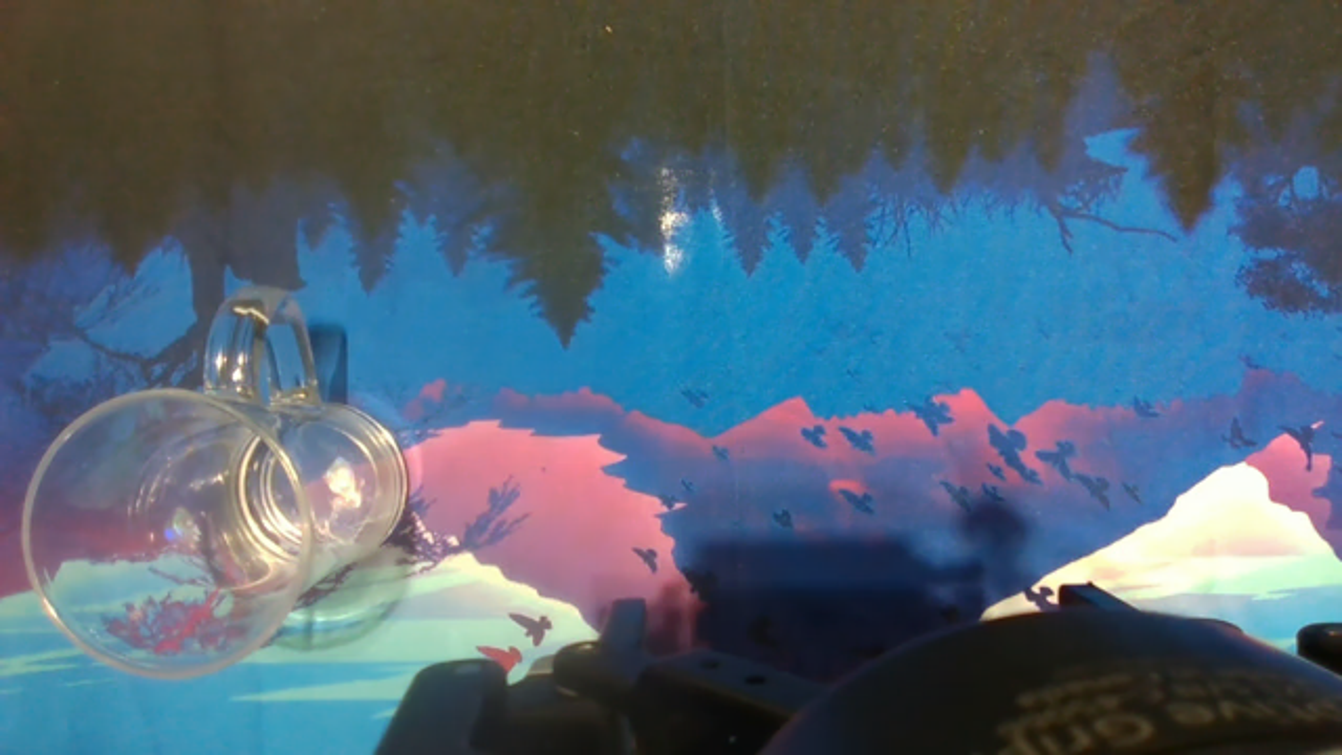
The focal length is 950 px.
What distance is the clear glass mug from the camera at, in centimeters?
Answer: I'd estimate 36.4 cm.
